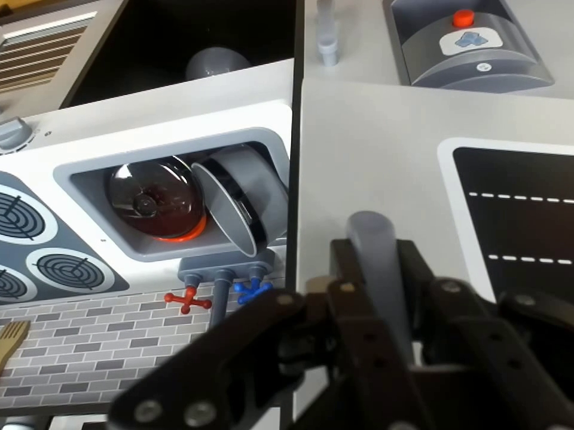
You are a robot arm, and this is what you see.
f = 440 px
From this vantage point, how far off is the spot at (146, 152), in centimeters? 44.5
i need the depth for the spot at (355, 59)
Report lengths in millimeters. 416
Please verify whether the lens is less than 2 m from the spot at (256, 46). Yes
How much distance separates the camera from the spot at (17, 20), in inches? 31.8
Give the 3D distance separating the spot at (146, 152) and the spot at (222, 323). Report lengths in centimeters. 36.9
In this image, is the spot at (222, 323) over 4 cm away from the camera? Yes
